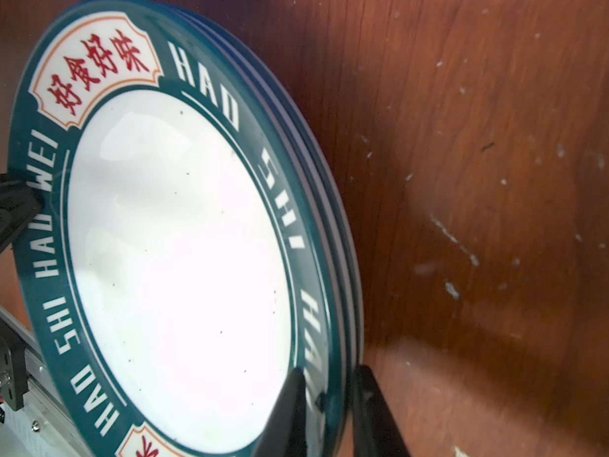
<question>Roughly how far is the plate near (181, 266) from the spot at (291, 30) in the actual scene? Tell me briefly.</question>
<answer>Best guess: 0.103 metres.</answer>
<question>0.1 metres — is the plate near (181, 266) closer than that to the camera? (yes/no)</question>
<answer>no</answer>
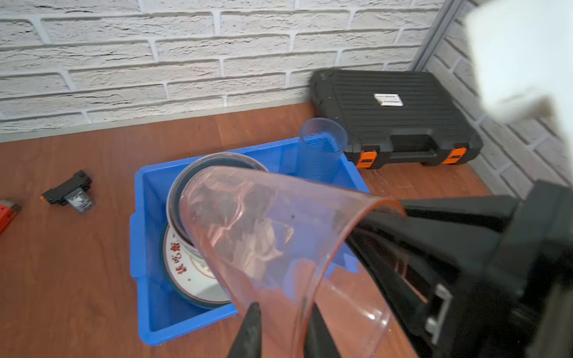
<question>Roughly how far is the spot at (461, 103) from the blue bin near (145, 233) in the actual scene? Tell me briefly.</question>
<answer>Best guess: 0.815 metres.</answer>
<question>0.2 metres — is the spot at (149, 175) closer than that to the camera? (yes/no)</question>
<answer>no</answer>
